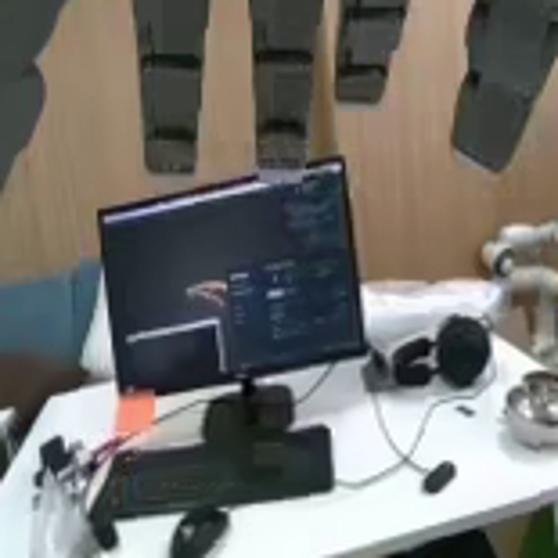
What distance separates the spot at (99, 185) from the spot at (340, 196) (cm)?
194 centimetres.
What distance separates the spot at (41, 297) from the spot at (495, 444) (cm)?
225 centimetres.
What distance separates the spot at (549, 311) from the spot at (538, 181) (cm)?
55 centimetres.
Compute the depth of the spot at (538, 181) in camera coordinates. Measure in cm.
279 centimetres.
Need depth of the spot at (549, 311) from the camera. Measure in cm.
269 centimetres.
